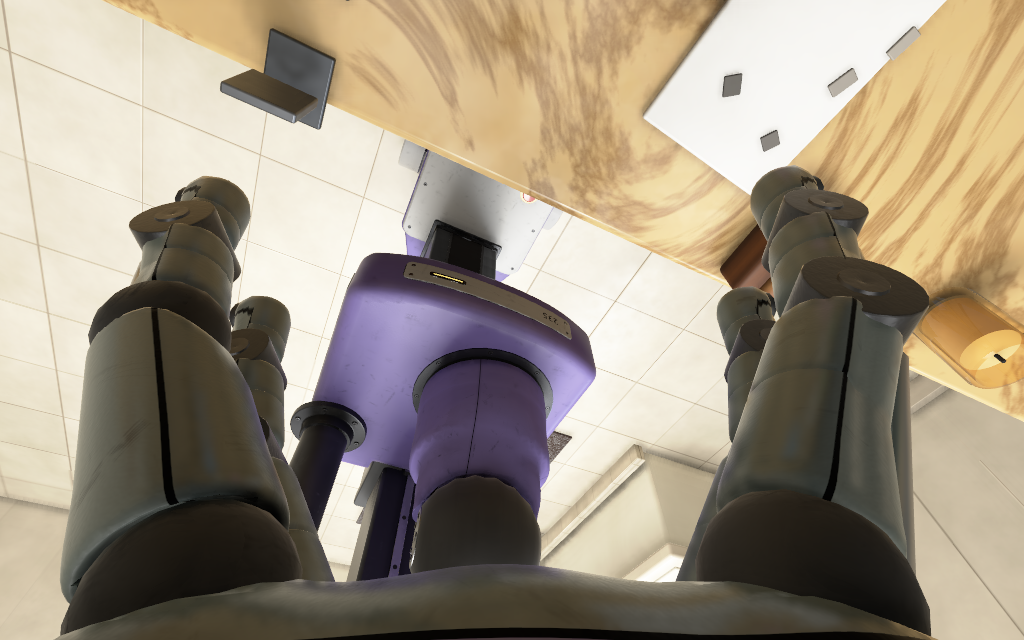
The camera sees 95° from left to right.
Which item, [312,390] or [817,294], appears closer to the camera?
[817,294]

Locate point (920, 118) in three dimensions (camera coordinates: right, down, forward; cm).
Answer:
(35.4, -17.5, 40.5)

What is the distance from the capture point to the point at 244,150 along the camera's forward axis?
1.326 metres

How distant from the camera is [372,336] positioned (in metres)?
0.489

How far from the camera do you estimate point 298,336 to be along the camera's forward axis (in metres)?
1.736

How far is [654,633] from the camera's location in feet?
0.107

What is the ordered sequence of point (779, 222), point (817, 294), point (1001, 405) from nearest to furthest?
1. point (817, 294)
2. point (779, 222)
3. point (1001, 405)

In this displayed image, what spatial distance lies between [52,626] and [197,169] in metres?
2.247

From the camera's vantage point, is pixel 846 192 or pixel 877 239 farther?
pixel 877 239

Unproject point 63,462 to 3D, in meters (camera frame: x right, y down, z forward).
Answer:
(-2.084, 0.662, 2.174)

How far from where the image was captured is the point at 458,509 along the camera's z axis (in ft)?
1.243

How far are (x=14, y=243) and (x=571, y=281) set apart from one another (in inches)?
70.84

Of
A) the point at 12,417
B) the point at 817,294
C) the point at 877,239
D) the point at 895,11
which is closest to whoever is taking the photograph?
the point at 817,294

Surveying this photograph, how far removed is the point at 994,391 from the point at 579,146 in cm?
65.2

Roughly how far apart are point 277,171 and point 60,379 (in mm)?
1384

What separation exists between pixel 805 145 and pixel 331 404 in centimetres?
54.8

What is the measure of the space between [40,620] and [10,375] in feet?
3.770

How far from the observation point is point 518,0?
35.2 centimetres

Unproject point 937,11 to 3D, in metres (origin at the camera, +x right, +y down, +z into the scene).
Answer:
(0.326, -0.236, 0.358)

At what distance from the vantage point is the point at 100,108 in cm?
125.6

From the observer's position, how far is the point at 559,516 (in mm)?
2495

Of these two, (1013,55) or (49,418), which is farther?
(49,418)

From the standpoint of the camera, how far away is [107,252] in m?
1.517
